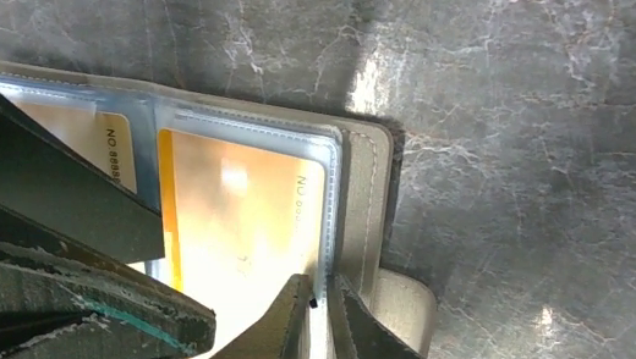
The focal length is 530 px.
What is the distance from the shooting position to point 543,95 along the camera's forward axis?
0.118 meters

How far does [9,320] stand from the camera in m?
0.107

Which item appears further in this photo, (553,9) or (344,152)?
(344,152)

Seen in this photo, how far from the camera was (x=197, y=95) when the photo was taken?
6.27 inches

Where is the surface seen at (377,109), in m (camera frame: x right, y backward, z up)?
(0.015, -0.136, 0.018)

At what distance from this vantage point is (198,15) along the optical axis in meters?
0.152

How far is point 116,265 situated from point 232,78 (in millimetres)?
63

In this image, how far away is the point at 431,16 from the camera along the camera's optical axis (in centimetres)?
12.4

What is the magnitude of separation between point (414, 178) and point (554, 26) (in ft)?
0.155

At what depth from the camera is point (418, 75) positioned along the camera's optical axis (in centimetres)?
12.9

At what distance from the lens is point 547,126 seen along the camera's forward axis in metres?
0.120

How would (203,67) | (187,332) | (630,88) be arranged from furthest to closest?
1. (203,67)
2. (187,332)
3. (630,88)

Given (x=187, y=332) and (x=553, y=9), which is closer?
(x=553, y=9)

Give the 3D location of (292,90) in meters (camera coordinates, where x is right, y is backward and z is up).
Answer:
(-0.007, -0.145, 0.024)

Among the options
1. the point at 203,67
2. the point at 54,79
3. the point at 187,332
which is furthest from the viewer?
the point at 54,79

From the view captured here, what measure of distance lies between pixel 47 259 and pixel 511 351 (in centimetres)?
11.6

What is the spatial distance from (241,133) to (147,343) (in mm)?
62

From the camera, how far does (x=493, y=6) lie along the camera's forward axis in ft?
0.386

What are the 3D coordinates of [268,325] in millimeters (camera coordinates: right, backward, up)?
(-10, -101, -29)

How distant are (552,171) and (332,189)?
55 millimetres

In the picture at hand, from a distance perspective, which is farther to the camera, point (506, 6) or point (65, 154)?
point (65, 154)

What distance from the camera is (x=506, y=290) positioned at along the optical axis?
0.135 metres
